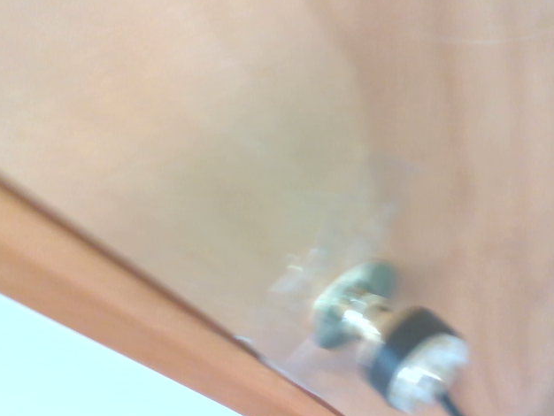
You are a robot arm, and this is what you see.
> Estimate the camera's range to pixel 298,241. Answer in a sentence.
From the viewpoint of this photo, pixel 298,241 is 33.9 centimeters away.
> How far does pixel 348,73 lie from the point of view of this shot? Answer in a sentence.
Pixel 348,73 has a depth from the camera of 29.1 centimeters.
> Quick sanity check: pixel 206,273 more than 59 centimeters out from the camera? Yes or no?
No.
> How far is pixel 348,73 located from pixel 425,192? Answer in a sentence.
The direct distance between pixel 348,73 and pixel 425,192 works out to 12.1 centimeters.
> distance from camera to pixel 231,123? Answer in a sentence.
From where the picture was taken, pixel 231,123 is about 27.2 centimeters away.
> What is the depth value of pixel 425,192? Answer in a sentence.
In this image, the depth of pixel 425,192 is roughly 37.3 centimeters.
